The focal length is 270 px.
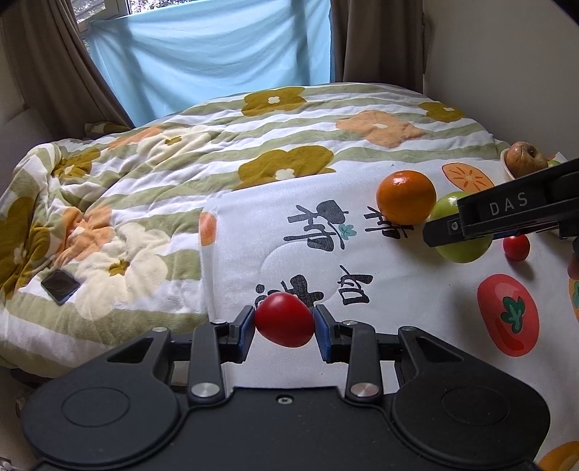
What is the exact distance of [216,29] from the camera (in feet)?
3.398

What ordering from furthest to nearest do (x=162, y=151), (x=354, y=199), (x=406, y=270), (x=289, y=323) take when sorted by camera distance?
(x=162, y=151), (x=354, y=199), (x=406, y=270), (x=289, y=323)

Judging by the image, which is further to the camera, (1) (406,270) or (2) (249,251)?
(2) (249,251)

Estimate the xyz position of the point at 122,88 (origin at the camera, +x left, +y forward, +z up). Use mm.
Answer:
(911, 1109, 912)

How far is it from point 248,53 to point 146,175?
0.966 m

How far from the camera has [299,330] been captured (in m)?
0.136

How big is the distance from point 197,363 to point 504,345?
0.772 ft

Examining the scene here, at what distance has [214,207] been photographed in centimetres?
30.6

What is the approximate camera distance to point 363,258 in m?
0.239

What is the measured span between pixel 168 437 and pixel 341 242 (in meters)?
0.229

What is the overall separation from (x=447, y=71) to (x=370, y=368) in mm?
1574

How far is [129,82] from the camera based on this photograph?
109.9cm

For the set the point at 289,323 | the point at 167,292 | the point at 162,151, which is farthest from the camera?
the point at 162,151

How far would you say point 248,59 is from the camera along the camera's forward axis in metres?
1.201

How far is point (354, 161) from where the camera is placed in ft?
2.174

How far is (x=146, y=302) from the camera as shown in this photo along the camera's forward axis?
447mm

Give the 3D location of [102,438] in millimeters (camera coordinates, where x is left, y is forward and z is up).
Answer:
(39, 36, -40)

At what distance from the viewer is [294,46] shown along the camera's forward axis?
119.8cm

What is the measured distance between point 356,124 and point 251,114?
0.420 metres

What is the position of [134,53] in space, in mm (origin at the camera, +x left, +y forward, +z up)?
(813, 986, 1065)

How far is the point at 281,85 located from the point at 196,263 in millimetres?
1308

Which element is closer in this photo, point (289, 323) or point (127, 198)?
point (289, 323)

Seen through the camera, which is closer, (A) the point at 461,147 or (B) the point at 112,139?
(A) the point at 461,147
